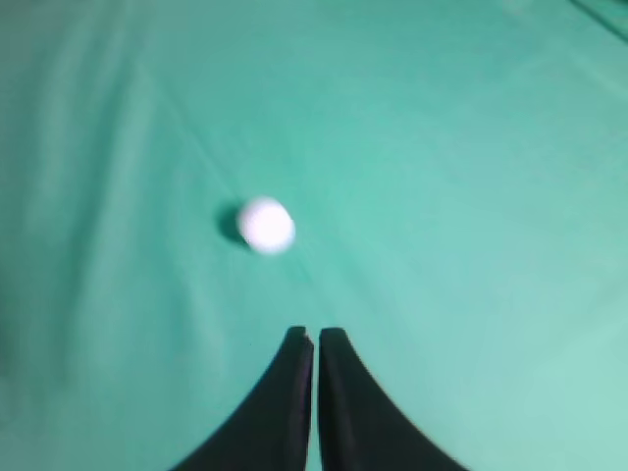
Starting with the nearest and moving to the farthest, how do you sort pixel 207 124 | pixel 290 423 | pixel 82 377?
pixel 290 423 → pixel 82 377 → pixel 207 124

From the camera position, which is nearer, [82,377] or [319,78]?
[82,377]

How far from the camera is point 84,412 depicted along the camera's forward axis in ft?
1.223

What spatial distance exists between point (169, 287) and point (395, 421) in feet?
1.163

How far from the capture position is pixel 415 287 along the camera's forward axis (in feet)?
1.266

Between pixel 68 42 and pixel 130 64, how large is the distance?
79mm

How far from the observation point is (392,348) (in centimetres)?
37.1

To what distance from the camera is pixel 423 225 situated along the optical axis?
1.323 feet

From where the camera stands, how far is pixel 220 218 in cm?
42.3

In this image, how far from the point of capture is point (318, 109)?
17.87 inches

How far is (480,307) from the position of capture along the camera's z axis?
37.5cm

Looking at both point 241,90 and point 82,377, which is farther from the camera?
point 241,90

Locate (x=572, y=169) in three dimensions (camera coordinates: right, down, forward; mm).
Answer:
(215, -41, 406)

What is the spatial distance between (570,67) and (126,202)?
0.419 m

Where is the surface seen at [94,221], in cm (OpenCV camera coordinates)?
(-19.5, 0.3, 42.6)

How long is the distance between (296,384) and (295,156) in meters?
0.361

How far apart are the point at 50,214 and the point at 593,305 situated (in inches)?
17.95

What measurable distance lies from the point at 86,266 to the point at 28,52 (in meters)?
0.258

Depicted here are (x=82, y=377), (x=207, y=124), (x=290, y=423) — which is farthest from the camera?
(x=207, y=124)

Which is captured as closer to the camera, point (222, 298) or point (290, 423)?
point (290, 423)

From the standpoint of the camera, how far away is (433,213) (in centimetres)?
40.6

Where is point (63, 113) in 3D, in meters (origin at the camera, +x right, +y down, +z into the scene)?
(-0.247, -0.102, 0.475)

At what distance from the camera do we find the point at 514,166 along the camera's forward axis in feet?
1.354
